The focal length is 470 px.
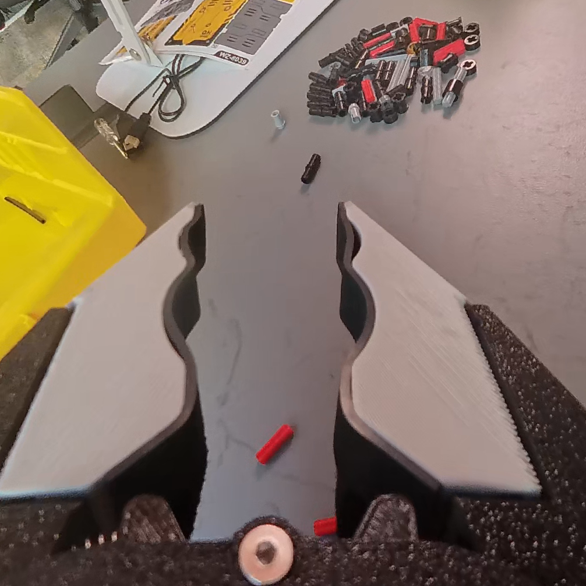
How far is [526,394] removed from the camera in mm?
79

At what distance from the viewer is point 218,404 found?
194mm

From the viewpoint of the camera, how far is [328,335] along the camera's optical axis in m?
0.189

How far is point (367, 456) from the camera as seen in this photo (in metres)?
0.074

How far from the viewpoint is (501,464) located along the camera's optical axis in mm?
69

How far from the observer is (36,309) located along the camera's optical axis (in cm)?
19.1

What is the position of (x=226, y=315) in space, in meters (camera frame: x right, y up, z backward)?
(-0.031, -0.009, -0.213)

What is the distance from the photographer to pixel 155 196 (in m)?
0.276

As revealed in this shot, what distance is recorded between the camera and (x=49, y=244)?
11.37 inches

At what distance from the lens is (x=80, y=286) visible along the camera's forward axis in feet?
0.673
